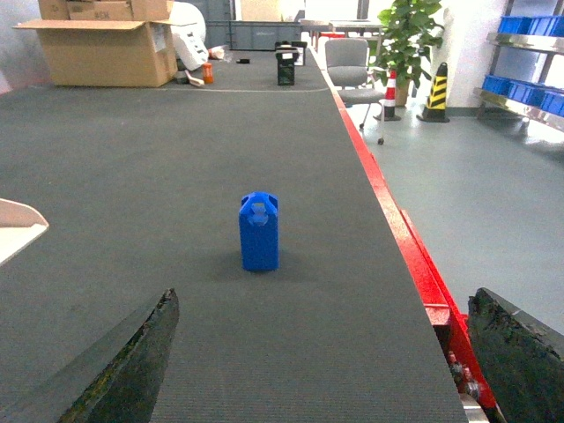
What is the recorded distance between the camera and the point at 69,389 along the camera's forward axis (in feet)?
0.202

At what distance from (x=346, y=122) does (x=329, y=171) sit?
1.183 ft

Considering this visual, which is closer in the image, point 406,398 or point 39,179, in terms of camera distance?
point 406,398

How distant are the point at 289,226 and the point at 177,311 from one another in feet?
1.459

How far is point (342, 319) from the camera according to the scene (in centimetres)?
38.0

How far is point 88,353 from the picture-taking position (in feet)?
0.226

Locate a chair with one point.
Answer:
[352, 71]

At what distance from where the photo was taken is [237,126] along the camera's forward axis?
1.009 m

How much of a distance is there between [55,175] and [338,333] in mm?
664

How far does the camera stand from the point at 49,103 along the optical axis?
122.9 centimetres

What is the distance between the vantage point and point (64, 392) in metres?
0.061

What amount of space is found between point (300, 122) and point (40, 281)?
2.575 ft

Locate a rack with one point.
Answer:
(529,84)

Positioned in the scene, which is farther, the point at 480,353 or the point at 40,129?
the point at 40,129

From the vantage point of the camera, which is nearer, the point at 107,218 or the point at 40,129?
the point at 107,218

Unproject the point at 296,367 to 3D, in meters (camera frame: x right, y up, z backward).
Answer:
(0.005, -0.140, -0.328)

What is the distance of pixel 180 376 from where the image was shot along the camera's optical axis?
1.047ft

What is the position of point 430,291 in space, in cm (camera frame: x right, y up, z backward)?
(17.0, -8.8, -42.6)

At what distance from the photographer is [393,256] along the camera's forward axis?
47.7 cm
